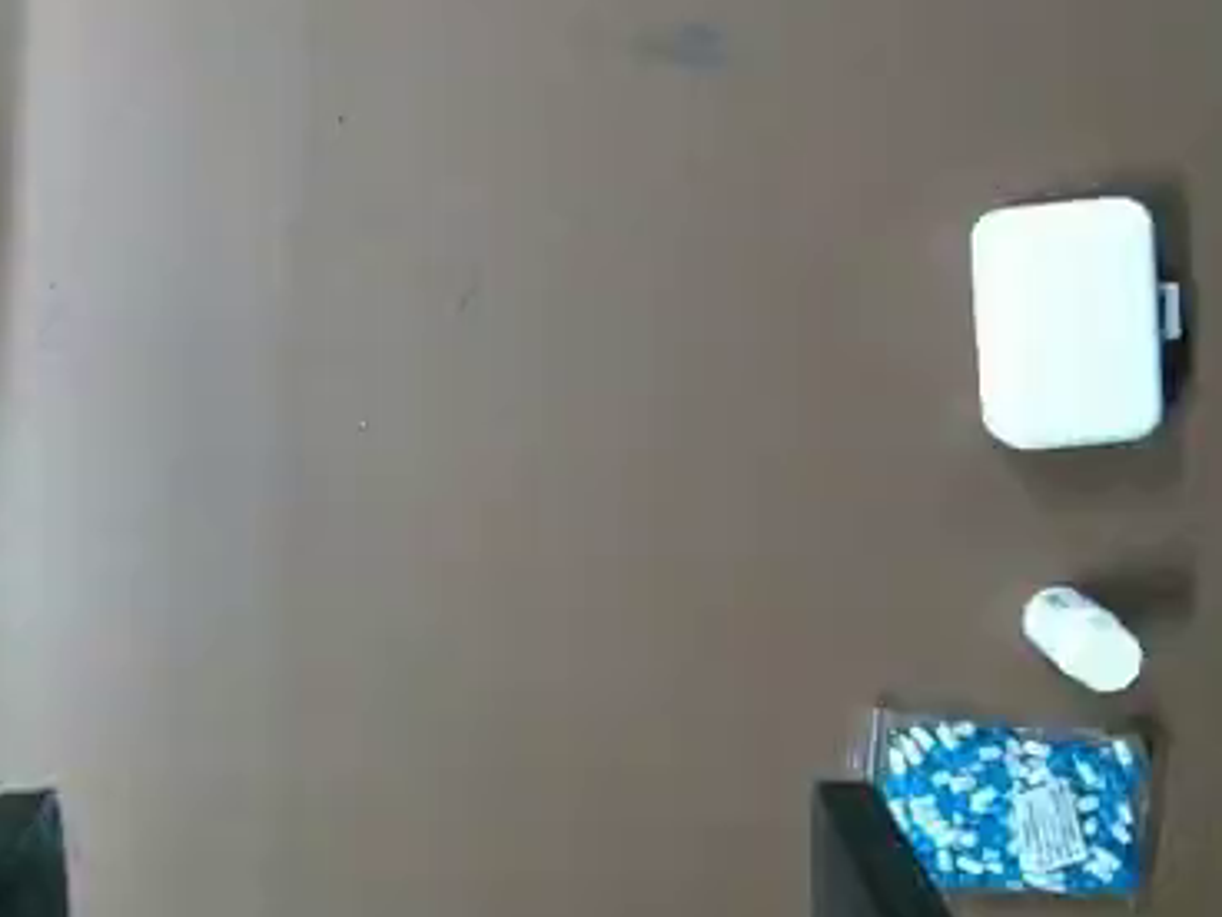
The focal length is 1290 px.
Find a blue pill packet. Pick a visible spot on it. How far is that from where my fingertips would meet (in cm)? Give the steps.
Where the fingertips would meet: at (448, 798), depth ≈ 15.6 cm
Blue pill packet: at (1014, 809), depth ≈ 61.3 cm
Ahead = object depth − fingertip depth = 61.3 − 15.6 = 45.7 cm
Right of the fingertips ≈ 24.6 cm
Down from the fingertips ≈ 16.7 cm
Distance = √(ahead² + right² + down²) = √(45.7² + 24.6² + 16.7²) = 54.5 cm
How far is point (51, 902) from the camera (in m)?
0.142
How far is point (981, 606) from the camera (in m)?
0.614
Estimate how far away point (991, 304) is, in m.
0.581
